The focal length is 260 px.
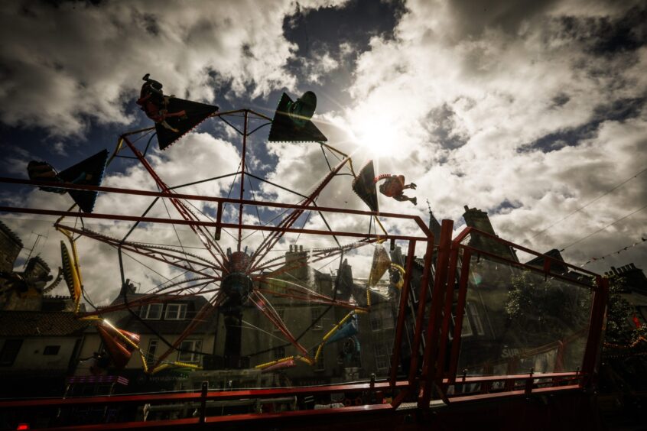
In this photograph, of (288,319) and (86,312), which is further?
(288,319)

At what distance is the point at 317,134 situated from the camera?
30.2 feet

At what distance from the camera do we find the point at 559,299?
6.16 metres

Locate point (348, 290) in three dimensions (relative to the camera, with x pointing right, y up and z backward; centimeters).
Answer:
(292, -884, -3056)

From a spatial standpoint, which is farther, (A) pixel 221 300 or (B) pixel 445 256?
(A) pixel 221 300

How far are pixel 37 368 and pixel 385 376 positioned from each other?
3447 centimetres

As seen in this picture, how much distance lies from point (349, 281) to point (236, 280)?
21671mm

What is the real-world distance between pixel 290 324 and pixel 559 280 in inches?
1145

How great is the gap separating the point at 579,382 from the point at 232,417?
724 centimetres

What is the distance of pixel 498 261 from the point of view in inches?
210

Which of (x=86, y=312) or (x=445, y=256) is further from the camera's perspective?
(x=86, y=312)

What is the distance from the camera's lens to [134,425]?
2.56 metres

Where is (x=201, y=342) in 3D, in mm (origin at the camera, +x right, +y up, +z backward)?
(-13315, -13899, -28438)

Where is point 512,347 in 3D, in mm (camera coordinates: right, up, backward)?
(4183, -2927, -5781)

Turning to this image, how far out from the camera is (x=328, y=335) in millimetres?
12461

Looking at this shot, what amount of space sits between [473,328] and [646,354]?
9.98 m

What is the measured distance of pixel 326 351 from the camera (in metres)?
29.9

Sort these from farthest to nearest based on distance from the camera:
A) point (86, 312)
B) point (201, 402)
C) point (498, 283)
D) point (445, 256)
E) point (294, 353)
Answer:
point (294, 353) → point (86, 312) → point (498, 283) → point (445, 256) → point (201, 402)

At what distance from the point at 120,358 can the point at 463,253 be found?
465 inches

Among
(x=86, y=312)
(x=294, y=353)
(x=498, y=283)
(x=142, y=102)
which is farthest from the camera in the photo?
(x=294, y=353)

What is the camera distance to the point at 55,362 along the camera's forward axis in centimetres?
2594

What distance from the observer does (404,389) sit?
12.0 ft

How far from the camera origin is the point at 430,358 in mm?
3707
